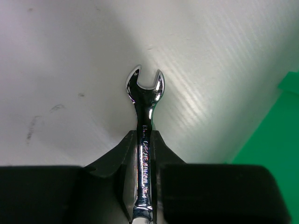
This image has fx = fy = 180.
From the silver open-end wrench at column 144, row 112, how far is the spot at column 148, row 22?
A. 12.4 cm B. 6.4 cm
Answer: B
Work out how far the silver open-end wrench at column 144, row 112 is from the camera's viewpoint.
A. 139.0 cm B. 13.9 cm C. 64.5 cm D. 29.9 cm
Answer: B
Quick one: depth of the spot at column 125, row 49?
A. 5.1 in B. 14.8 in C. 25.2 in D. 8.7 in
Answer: A
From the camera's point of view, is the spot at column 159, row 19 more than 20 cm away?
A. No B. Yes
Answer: A
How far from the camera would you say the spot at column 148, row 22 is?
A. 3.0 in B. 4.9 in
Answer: B
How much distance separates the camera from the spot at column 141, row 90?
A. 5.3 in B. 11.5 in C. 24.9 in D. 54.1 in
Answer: A
